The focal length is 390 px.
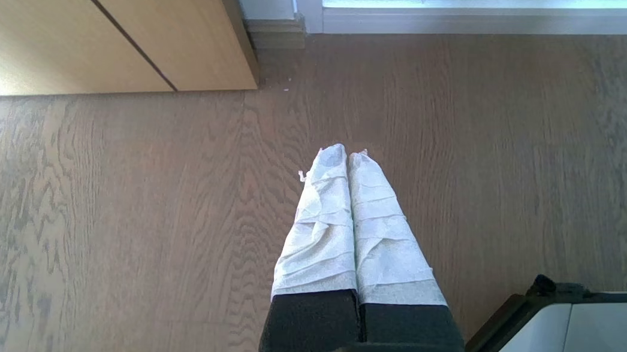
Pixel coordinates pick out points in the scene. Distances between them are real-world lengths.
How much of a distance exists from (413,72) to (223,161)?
1.294 feet

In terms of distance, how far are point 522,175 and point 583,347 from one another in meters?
0.358

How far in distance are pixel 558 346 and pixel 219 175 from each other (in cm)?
55.3

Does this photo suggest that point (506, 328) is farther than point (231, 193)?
No

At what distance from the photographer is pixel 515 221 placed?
0.680 metres

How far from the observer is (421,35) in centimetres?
76.3

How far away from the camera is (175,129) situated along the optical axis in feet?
2.398

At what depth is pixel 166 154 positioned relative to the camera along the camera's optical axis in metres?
0.720

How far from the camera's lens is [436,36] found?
762mm

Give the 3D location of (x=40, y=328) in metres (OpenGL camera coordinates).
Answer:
(-0.471, -0.264, -0.658)

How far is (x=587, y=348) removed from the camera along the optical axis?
0.402 metres

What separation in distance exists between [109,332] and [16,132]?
0.425 m

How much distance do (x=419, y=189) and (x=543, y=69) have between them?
33.7 cm

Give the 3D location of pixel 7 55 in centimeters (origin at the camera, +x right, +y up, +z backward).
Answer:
(-47.5, 18.6, -59.3)

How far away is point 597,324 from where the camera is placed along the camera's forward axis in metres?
0.401

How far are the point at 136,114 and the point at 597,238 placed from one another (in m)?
0.855

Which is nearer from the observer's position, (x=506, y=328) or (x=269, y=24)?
(x=506, y=328)

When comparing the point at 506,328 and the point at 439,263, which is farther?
the point at 439,263

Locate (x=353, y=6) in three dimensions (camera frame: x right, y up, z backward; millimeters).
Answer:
(71, 304, -704)

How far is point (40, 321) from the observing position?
2.168 feet

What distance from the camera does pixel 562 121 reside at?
0.719 m
